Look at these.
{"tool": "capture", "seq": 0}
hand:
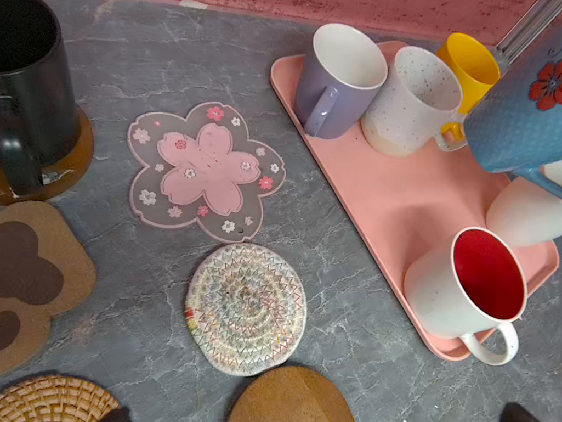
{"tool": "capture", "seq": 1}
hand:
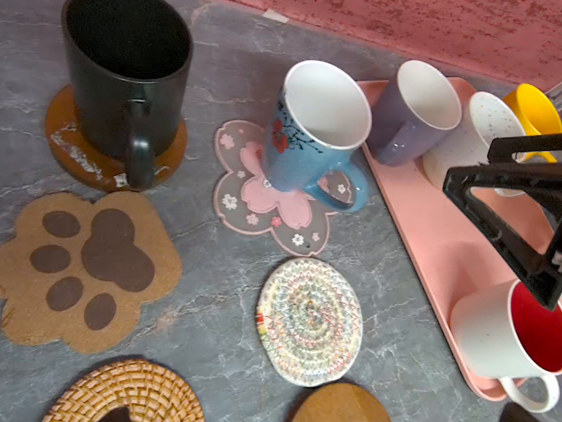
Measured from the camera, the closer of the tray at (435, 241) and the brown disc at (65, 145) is the brown disc.
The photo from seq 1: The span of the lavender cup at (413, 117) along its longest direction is 12 centimetres.
